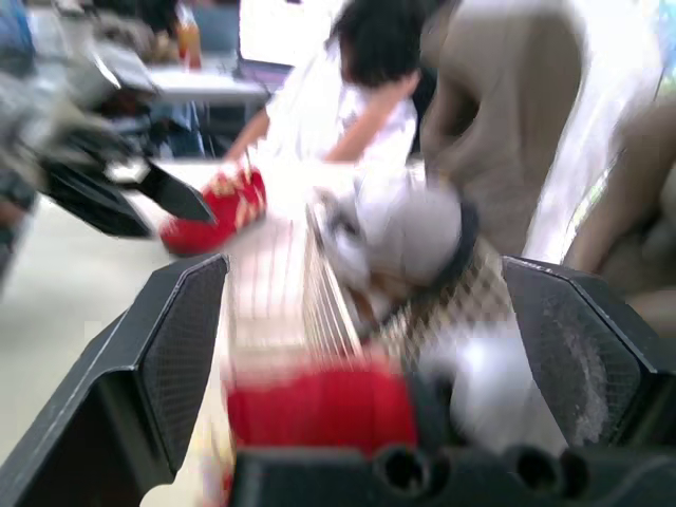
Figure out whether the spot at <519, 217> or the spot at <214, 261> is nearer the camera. the spot at <214, 261>
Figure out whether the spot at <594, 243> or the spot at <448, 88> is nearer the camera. the spot at <594, 243>
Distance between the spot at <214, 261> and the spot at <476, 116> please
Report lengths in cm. ~18.7cm
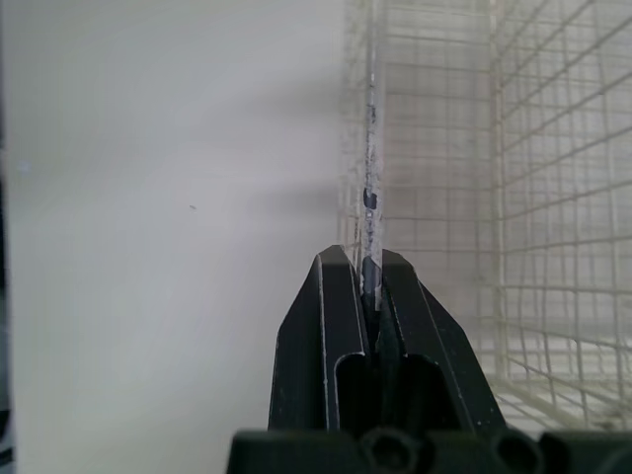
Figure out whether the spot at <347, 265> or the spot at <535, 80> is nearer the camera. the spot at <347, 265>
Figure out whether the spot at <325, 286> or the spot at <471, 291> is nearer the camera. the spot at <325, 286>
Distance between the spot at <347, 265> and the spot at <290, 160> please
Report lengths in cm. ~10.3cm
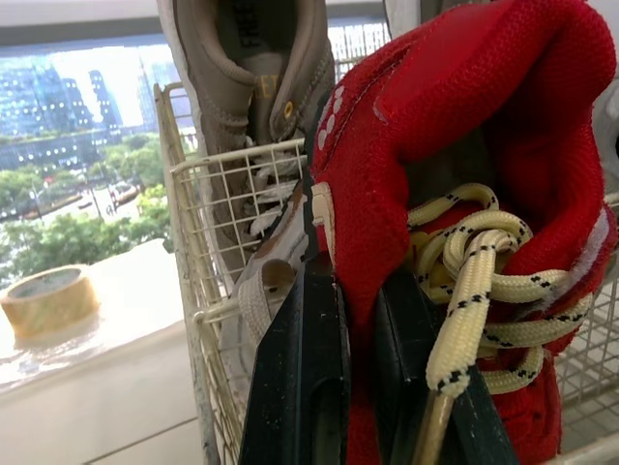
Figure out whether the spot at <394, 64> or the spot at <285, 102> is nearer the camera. the spot at <394, 64>
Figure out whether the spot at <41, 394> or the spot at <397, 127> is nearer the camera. the spot at <397, 127>
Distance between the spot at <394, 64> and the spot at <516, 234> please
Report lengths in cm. ~4.3cm
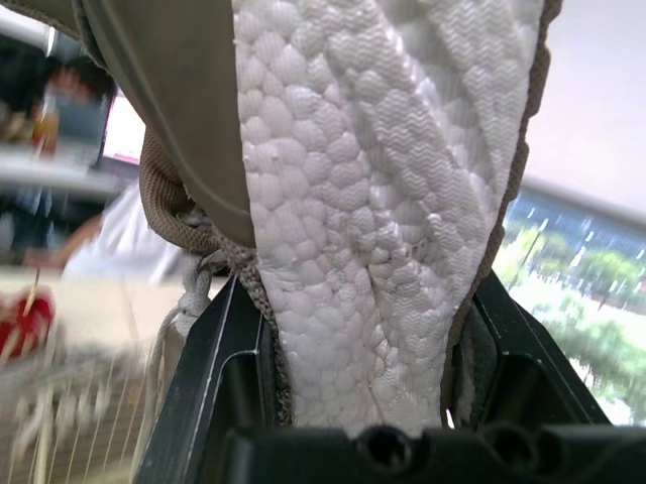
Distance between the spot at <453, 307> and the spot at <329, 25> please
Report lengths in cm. ~4.8cm
